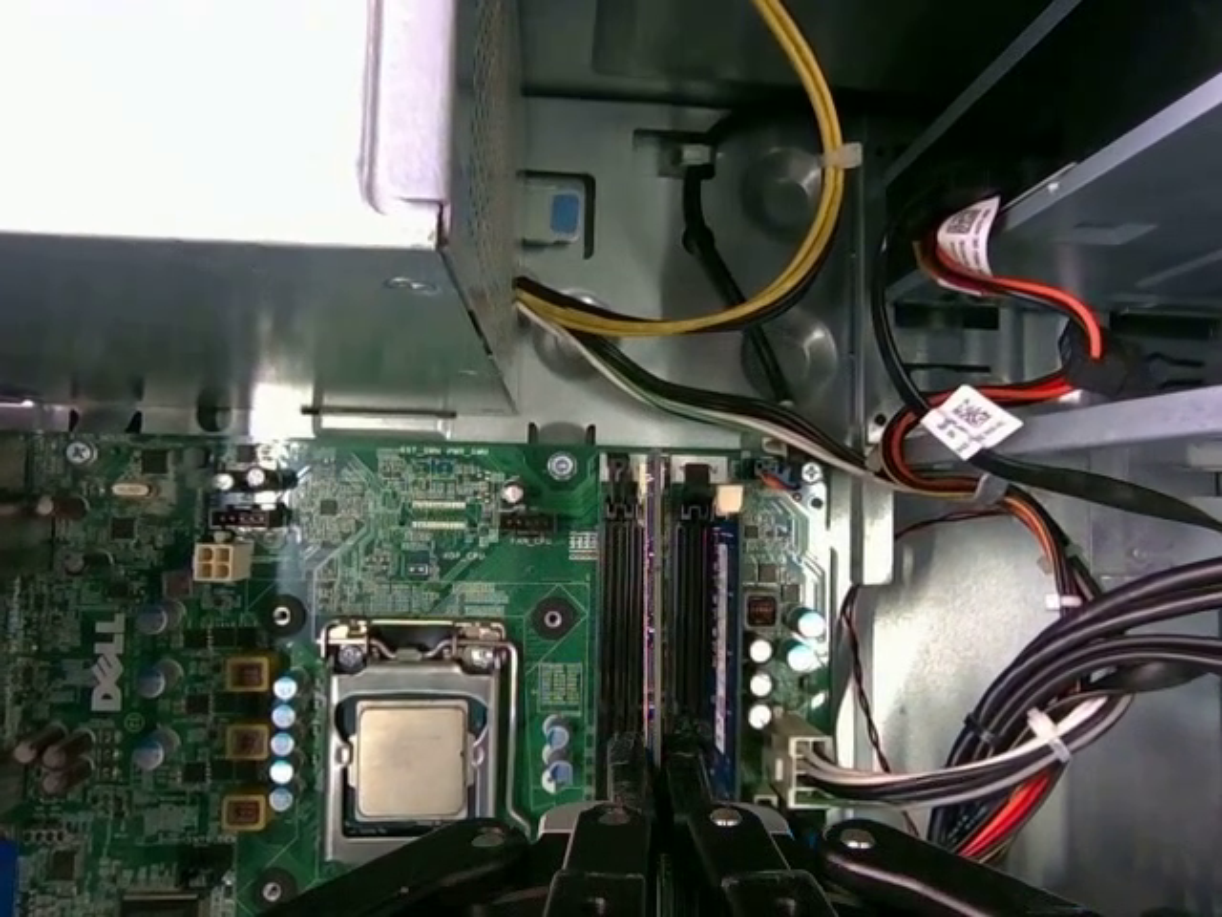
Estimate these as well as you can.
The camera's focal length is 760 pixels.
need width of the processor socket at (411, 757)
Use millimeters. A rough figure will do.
Roughly 30mm.

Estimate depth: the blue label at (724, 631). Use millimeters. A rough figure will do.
Roughly 202mm from the viewpoint.

